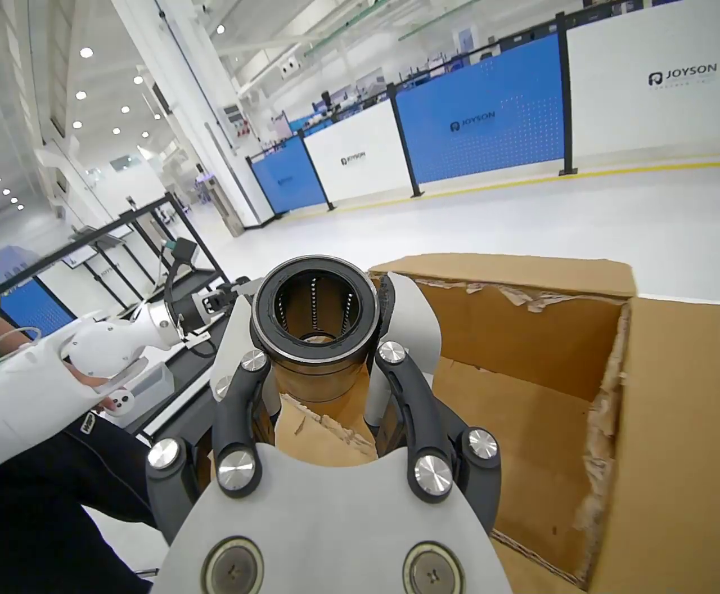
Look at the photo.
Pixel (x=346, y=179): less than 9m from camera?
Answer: Yes.
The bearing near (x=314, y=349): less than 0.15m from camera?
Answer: Yes.
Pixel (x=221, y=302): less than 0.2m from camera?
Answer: No.
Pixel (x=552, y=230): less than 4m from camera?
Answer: Yes.
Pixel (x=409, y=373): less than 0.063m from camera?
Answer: No.
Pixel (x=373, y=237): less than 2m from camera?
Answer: No.
